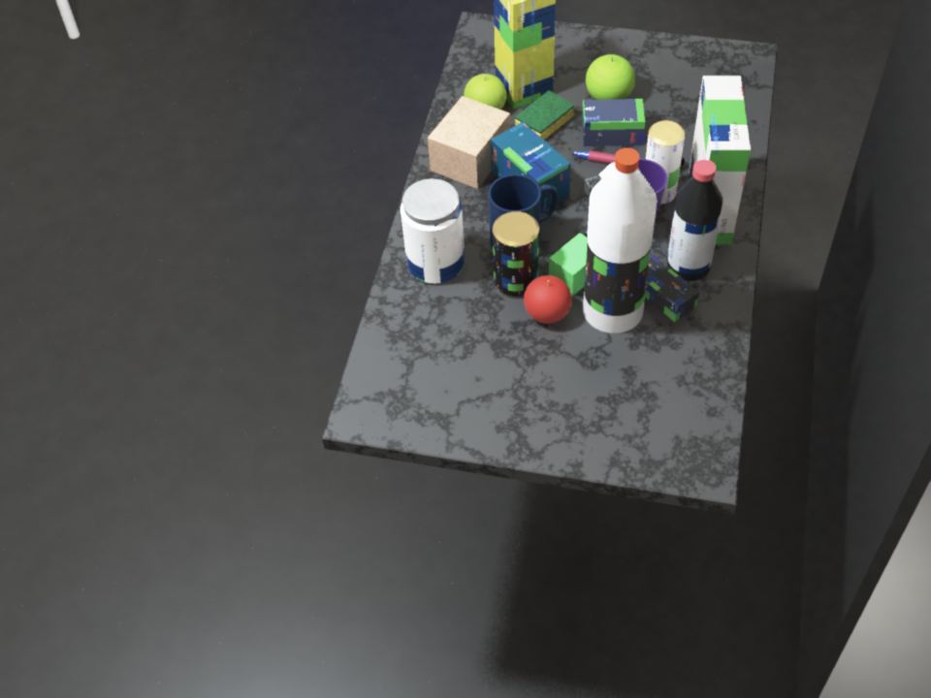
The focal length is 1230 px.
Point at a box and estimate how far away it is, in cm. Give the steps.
Location: (466, 142)
Edges: (436, 128), (490, 149)
Span in the image = √((490 − 436)² + (149 − 128)²) = 58 px
Physical span ≈ 9.5 cm
Depth = focal length × physical span ÷ span in the image = 1230 × 9.5 ÷ 58 = 201.5 cm
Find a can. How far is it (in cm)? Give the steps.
Location: (515, 252)
Edges: (515, 211), (515, 296)
Span in the image = 296 − 211 = 85 px
Physical span ≈ 12.9 cm
Depth = focal length × physical span ÷ span in the image = 1230 × 12.9 ÷ 85 = 186.7 cm
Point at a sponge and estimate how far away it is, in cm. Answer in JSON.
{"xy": [546, 113], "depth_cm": 203.3}
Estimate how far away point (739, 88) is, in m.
1.797
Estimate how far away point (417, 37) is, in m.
3.206
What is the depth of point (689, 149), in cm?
200.7
